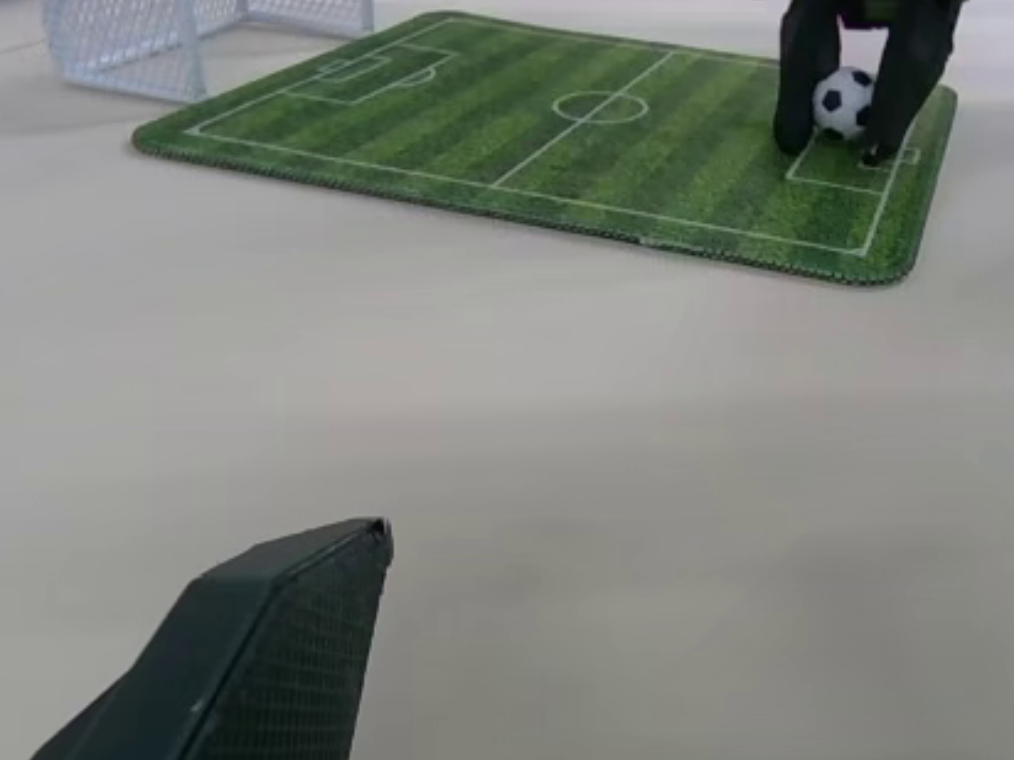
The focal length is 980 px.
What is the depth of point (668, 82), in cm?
35.3
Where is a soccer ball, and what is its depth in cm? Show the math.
Position in the image: (842, 99)
Endpoints: (834, 133), (850, 69)
Size in pixels = sqrt((850 - 834)**2 + (133 - 69)**2) = 66 px
True size ~ 1.9 cm
Depth = focal length * true size / size in pixels = 980 * 1.9 / 66 = 28.2 cm
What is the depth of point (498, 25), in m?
0.410
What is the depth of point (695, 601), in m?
0.142
